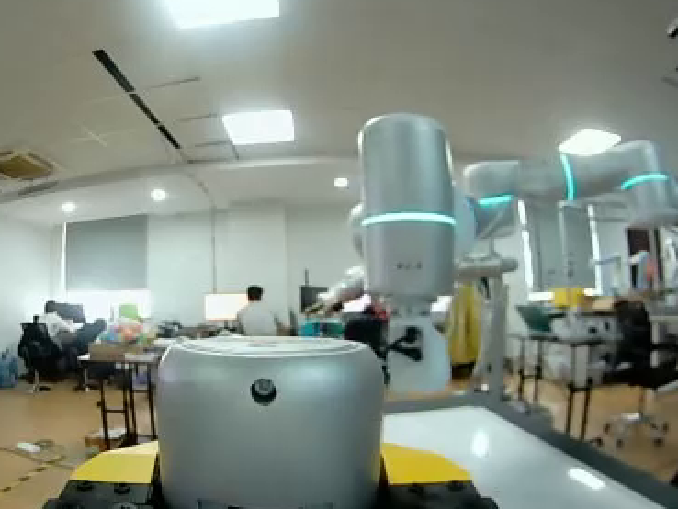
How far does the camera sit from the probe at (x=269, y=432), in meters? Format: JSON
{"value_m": 0.07}
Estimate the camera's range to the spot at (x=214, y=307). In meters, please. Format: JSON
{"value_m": 4.75}
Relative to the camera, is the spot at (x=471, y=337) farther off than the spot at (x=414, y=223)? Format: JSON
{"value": true}
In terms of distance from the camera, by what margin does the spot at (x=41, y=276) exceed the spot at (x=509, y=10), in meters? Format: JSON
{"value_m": 2.59}
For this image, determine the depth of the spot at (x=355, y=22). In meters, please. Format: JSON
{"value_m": 2.11}
